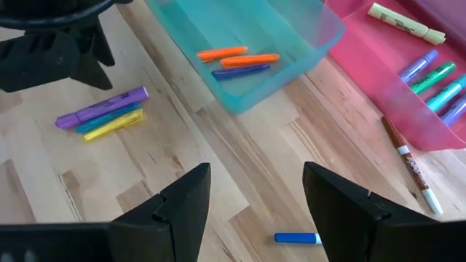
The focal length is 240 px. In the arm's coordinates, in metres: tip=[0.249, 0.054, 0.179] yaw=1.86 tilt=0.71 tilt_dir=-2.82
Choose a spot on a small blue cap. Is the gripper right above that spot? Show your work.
Small blue cap: pixel (295, 238)
Where the gripper would land: (249, 199)
Offset right in the image ≈ 0.051 m
Offset up in the image ≈ -0.043 m
Image right, in the arm's axes = (cos(yaw), sin(yaw)) = (cos(1.86), sin(1.86)) = (-0.285, 0.958)
Image up, in the arm's axes = (-sin(yaw), cos(yaw)) = (-0.958, -0.285)
Move = offset right × image right + offset up × image up = 0.051 × (-0.285, 0.958) + (-0.043) × (-0.958, -0.285) = (0.027, 0.061) m
New position = tip + move = (0.249, 0.054) + (0.027, 0.061) = (0.276, 0.115) m
Distance to move = √(0.027² + 0.061²) = 0.067 m
Lined up (within 0.02 m)? 0.067 ≥ 0.02, so no
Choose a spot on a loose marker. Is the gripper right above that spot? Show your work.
Loose marker: pixel (408, 164)
Where the gripper would land: (249, 199)
Offset right in the image ≈ 0.207 m
Offset up in the image ≈ 0.044 m
Image right, in the arm's axes = (cos(yaw), sin(yaw)) = (cos(1.86), sin(1.86)) = (-0.285, 0.958)
Image up, in the arm's axes = (-sin(yaw), cos(yaw)) = (-0.958, -0.285)
Move = offset right × image right + offset up × image up = 0.207 × (-0.285, 0.958) + 0.044 × (-0.958, -0.285) = (-0.101, 0.186) m
New position = tip + move = (0.249, 0.054) + (-0.101, 0.186) = (0.148, 0.240) m
Distance to move = √((-0.101)² + 0.186²) = 0.212 m
Lined up (within 0.02 m)? 0.212 ≥ 0.02, so no
